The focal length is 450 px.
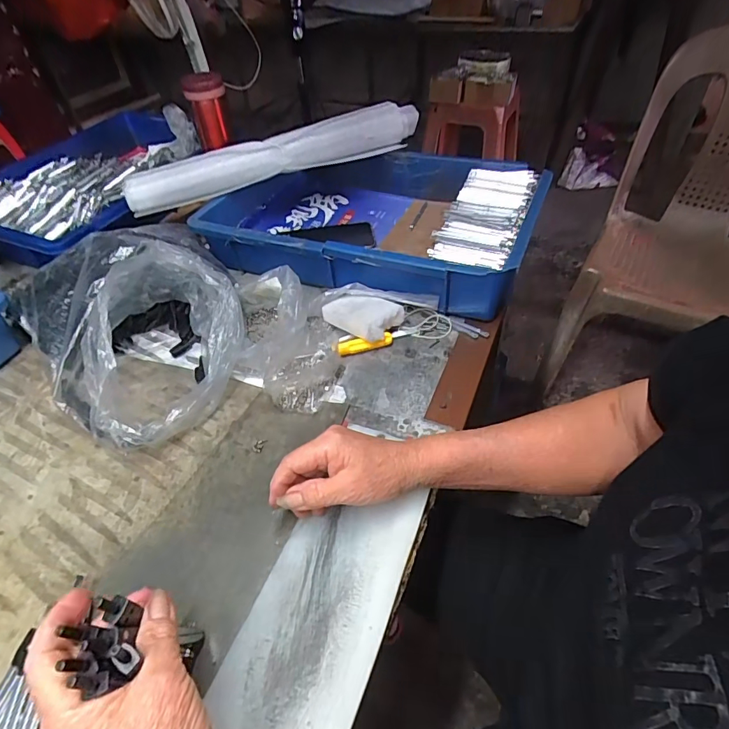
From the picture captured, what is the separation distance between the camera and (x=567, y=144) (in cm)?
171.3

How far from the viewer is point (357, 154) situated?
653 mm

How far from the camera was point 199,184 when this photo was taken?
0.593 meters

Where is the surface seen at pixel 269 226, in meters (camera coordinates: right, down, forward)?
(-0.148, -0.216, 0.708)

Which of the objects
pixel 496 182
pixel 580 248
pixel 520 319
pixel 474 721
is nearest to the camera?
pixel 496 182

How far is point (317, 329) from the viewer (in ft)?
1.736

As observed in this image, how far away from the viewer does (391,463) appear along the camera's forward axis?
1.124 feet

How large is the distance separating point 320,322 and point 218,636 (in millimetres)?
335

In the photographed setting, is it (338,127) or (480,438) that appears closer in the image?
(480,438)

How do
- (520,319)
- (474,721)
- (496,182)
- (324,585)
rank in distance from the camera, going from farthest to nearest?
(520,319) → (474,721) → (496,182) → (324,585)

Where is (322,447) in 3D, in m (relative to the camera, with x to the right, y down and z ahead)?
(-0.032, 0.062, 0.338)

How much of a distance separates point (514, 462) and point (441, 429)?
0.086 metres

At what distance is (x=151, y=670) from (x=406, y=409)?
11.38 inches

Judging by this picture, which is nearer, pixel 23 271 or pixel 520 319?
pixel 23 271

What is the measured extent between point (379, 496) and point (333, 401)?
147 millimetres

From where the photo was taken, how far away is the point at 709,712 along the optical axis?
0.587 ft

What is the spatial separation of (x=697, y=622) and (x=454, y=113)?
4.659 ft

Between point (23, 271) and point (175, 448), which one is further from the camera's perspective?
point (23, 271)

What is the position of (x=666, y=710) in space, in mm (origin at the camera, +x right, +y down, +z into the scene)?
(128, 147, 191)

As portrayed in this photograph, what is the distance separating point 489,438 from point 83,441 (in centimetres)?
38.7

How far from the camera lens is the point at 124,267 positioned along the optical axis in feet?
1.498

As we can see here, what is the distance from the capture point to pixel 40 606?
13.64 inches

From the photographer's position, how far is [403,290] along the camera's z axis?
523 mm
